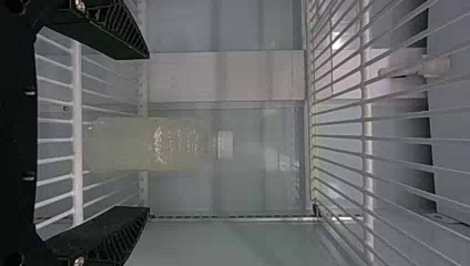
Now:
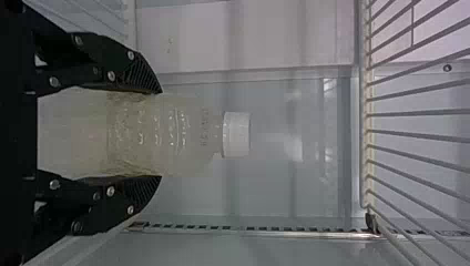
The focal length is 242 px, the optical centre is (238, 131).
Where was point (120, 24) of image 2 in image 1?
[135, 64]
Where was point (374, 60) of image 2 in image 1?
[317, 98]
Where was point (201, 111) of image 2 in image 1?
[207, 135]
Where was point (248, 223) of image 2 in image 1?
[230, 213]
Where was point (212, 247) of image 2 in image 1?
[206, 228]
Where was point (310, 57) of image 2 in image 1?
[275, 93]
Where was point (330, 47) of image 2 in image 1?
[289, 87]
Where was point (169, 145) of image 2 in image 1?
[188, 156]
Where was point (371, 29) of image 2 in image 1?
[315, 77]
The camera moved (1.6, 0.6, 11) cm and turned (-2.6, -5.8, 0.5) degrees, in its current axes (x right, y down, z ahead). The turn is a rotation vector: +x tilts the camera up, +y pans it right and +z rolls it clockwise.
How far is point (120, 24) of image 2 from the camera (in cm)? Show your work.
In image 1: (135, 64)
Lens distortion: small
Corrected for the turn = (135, 64) rotated by (2.6, 5.8, -0.5) degrees = (161, 56)
Parallax in x = 161 - 120 = 41 px
Pixels from centre = 161 - 238 = -77 px
Depth = (focal length * move right - pixels from centre * move ahead) / parallax = (242 * 1.6 - (-77) * 11) / 41 = (387.2 - (-847)) / 41 = 1234.2 / 41 = 30.1 cm
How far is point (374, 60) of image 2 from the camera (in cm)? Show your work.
In image 1: (317, 98)
Lens distortion: small
Corrected for the turn = (317, 98) rotated by (2.6, 5.8, -0.5) degrees = (345, 84)
Parallax in x = 345 - 374 = -29 px
Pixels from centre = 345 - 238 = 107 px
Depth = (focal length * move right - pixels from centre * move ahead) / parallax = (242 * 1.6 - 107 * 11) / (-29) = (387.2 - 1177) / (-29) = -789.8 / (-29) = 27.2 cm
